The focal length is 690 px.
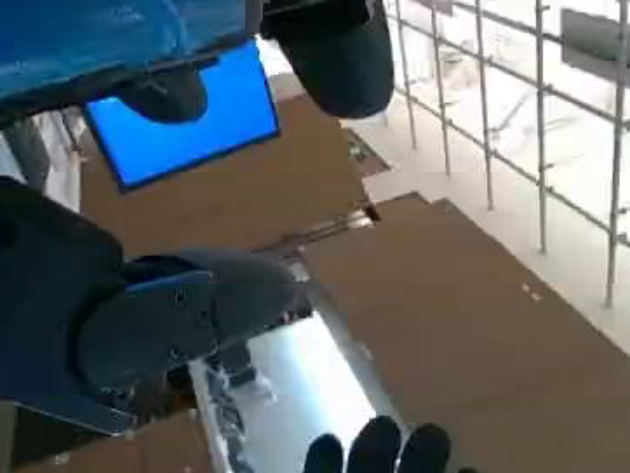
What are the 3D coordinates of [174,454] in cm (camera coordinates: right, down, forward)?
(-50.6, 78.6, 242.6)

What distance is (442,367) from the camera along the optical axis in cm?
264.1

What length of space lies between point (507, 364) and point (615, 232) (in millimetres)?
1485

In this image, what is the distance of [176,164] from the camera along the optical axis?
120.9 cm

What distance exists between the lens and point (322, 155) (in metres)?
2.163

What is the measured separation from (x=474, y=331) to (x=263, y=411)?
905 millimetres

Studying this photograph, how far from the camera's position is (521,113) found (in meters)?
4.334

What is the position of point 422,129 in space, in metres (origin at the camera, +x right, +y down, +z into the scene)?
(0.794, -0.805, 5.200)

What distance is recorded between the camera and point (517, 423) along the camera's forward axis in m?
2.389

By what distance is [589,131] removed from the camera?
12.670 ft

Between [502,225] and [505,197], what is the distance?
23.8cm

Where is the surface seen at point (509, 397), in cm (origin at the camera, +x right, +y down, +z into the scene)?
(68.6, 57.3, 248.7)

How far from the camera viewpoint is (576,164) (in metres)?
3.993

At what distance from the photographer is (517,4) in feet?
13.691

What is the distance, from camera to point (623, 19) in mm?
3481
